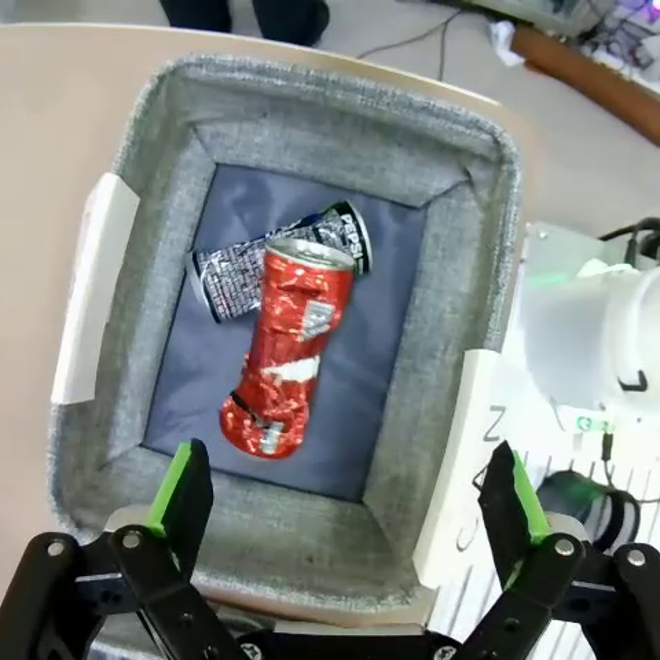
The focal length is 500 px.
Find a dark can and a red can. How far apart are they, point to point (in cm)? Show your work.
Dark can: pixel (224, 275), depth ≈ 31.1 cm
Red can: pixel (307, 275), depth ≈ 26.5 cm
Offset in the image plane ≈ 5.3 cm
Depth offset = 31.1 - 26.5 = 4.6 cm
Total distance = sqrt(offset in the image plane^2 + depth offset^2) = sqrt(5.3^2 + 4.6^2) = 7.0 cm
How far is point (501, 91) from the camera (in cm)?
128.6
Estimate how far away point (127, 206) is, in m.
0.268
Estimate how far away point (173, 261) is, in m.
0.338
